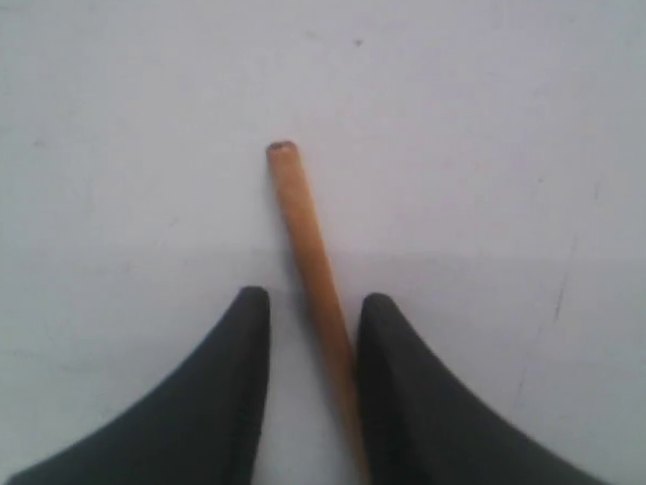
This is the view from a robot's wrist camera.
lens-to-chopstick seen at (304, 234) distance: 121 mm
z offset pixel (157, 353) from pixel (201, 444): 50 mm
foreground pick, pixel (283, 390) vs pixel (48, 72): pixel (48, 72)
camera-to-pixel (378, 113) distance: 118 mm
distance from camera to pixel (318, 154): 120 mm
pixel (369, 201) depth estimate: 123 mm
